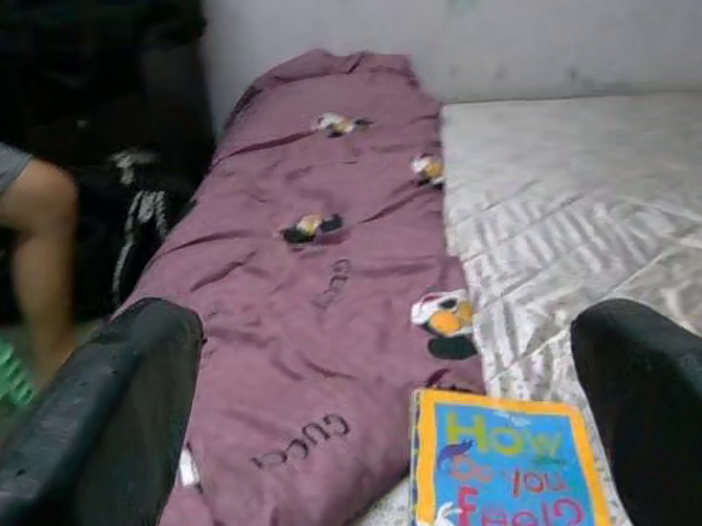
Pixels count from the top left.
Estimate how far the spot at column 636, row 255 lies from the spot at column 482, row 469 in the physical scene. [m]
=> 0.447
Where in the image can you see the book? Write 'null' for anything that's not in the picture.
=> column 511, row 488
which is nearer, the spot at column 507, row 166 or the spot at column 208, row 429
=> spot at column 208, row 429
